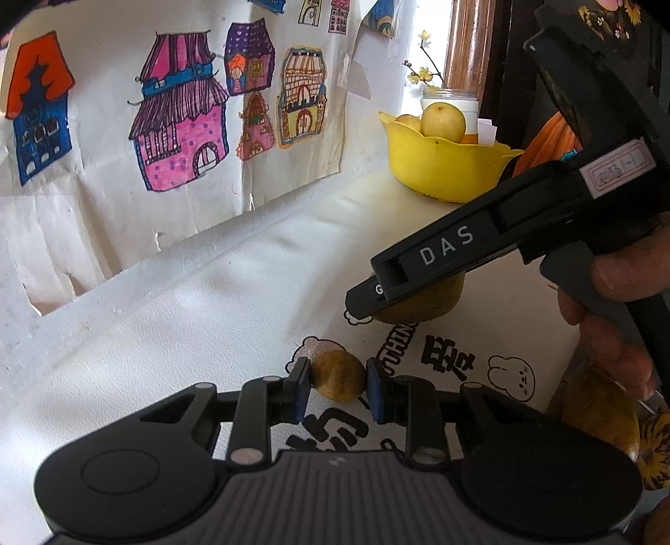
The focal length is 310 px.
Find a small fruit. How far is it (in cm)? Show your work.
Position in the image: (338, 376)
Edges: (338, 350), (338, 401)
Size in pixels = 401 - 350 = 51 px
Real size ≈ 2.5 cm
Depth = focal length × real size / size in pixels = 310 × 2.5 / 51 = 15.2 cm
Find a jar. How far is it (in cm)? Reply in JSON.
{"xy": [450, 100], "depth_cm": 32.9}
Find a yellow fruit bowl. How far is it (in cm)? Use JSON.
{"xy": [444, 168], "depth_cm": 35.7}
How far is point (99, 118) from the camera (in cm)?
11.7
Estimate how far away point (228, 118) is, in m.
0.198
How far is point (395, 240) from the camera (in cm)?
31.4
